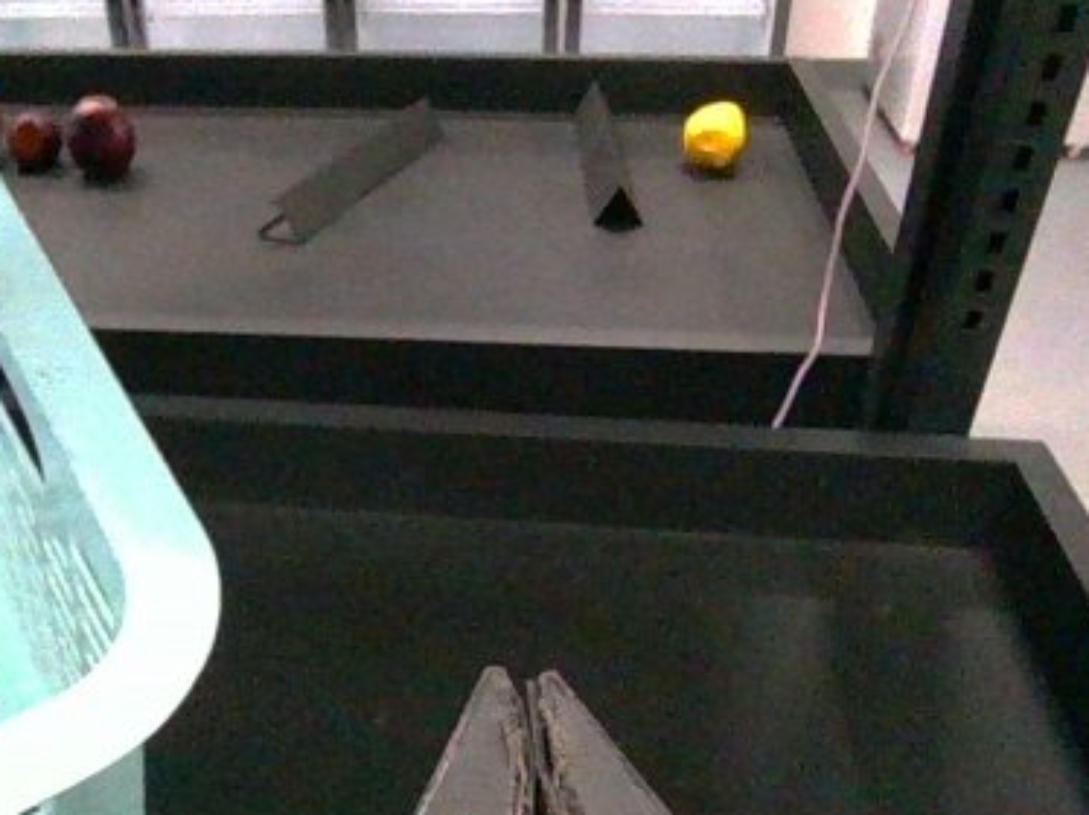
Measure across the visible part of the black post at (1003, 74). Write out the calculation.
Real span ≈ 7.5 cm
Edges: (944, 55), (1076, 99)
Span in pixels = √((1076 - 944)² + (99 - 55)²) = 139 px
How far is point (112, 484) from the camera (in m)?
0.233
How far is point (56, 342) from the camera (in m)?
0.262
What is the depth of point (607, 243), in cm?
115.7
